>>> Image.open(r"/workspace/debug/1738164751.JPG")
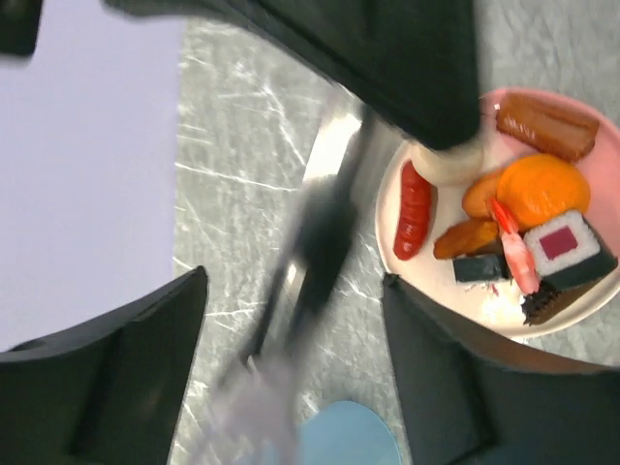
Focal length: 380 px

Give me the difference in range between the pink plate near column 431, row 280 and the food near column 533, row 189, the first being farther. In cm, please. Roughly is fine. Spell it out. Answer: Eight centimetres.
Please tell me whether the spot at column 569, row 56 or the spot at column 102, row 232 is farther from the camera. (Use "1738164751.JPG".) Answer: The spot at column 102, row 232.
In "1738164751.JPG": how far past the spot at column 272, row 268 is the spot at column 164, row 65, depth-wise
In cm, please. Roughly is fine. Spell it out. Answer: Twelve centimetres.
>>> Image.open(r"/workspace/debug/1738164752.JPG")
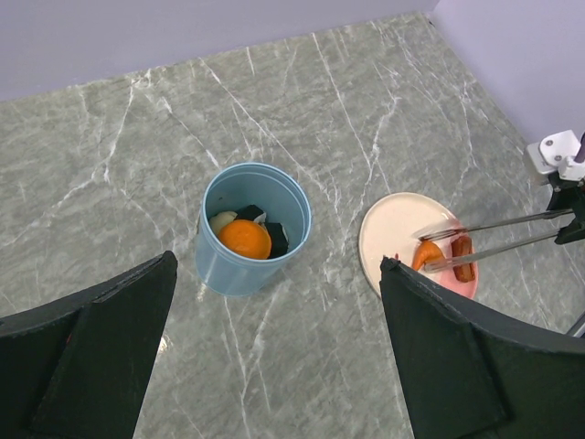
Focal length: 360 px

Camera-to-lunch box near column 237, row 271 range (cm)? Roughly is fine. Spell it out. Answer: Thirty-six centimetres.
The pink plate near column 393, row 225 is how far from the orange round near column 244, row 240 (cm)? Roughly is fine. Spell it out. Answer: Twenty-eight centimetres.
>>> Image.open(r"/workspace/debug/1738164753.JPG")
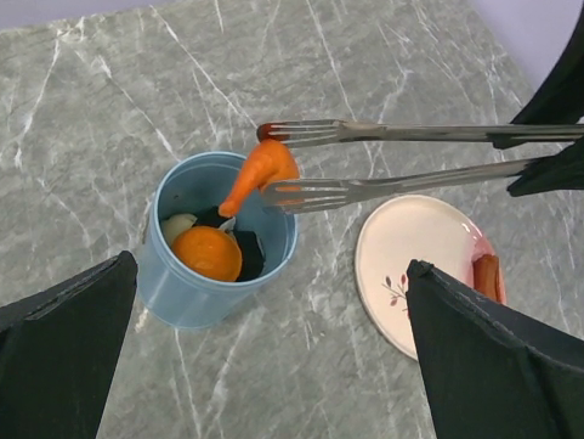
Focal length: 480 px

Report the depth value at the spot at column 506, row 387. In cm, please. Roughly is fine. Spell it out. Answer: Eight centimetres.
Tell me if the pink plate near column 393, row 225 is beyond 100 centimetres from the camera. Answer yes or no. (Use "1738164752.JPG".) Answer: No.
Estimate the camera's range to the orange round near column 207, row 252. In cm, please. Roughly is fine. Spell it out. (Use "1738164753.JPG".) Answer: Thirty-seven centimetres.
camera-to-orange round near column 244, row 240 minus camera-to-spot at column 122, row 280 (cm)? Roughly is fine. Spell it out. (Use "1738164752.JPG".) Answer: Twenty-seven centimetres.
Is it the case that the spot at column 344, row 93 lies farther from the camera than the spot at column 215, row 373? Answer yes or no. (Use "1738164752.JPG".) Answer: Yes.
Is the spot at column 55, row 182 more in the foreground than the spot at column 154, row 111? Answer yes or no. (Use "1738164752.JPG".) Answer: Yes.
